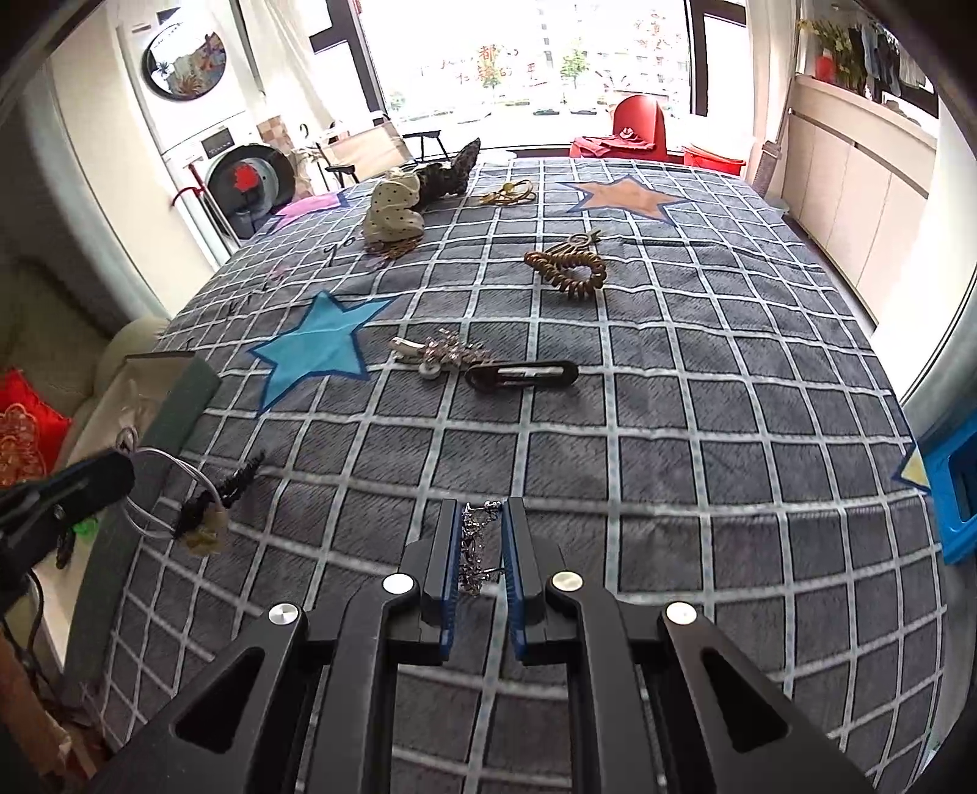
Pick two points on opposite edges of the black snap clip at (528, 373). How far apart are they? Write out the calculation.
True size ≈ 6.2 cm
Edge pixels: (465, 379), (578, 370)
Apparent size = √((578 - 465)² + (379 - 370)²) = 113 px
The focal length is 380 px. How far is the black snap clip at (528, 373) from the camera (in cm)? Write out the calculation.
Depth = focal length × true size / apparent size = 380 × 6.2 / 113 = 20.8 cm
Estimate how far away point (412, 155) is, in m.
1.481
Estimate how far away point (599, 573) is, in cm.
13.7
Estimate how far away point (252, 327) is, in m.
0.299
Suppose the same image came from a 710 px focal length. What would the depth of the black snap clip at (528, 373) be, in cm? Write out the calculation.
Depth = focal length × true size / apparent size = 710 × 6.2 / 113 = 39.0 cm
